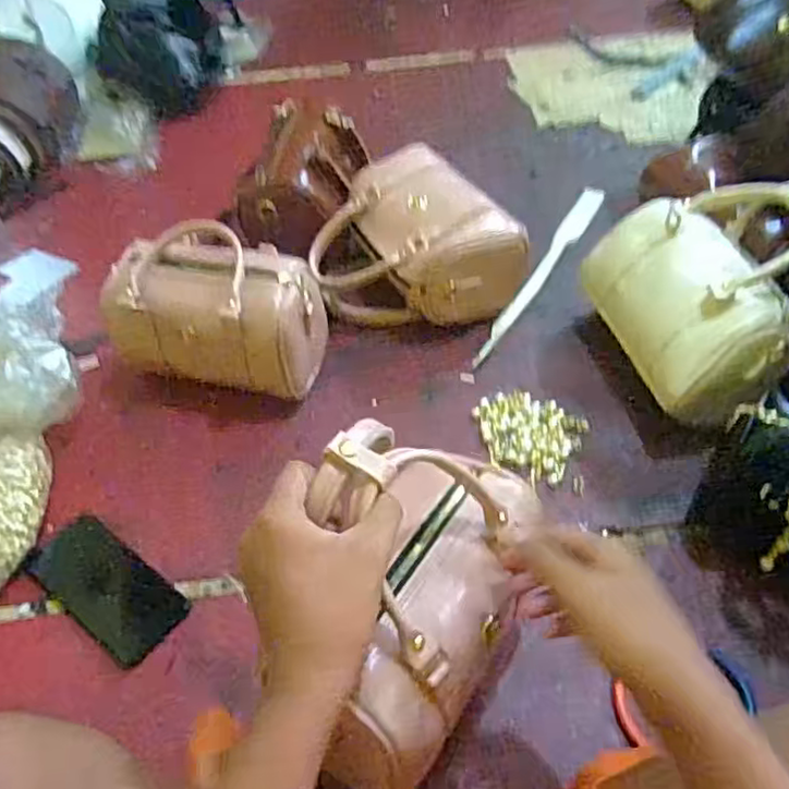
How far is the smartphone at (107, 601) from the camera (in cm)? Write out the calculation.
Edges: (52, 535), (162, 642)
Real span parallel to the image plane ~ 14.6 cm
Apparent span = sqrt((162 - 52)**2 + (642 - 535)**2) = 153 px
Focal length ~ 730 px
Distance from the camera = focal length * real span / apparent span = 730 * 14.6 / 153 = 69.7 cm
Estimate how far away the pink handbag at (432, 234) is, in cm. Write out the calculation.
Edges: (309, 249), (529, 249)
Real span parallel to the image plane ~ 27.1 cm
Apparent span = 529 - 309 = 220 px
Distance from the camera = focal length * real span / apparent span = 730 * 27.1 / 220 = 89.9 cm
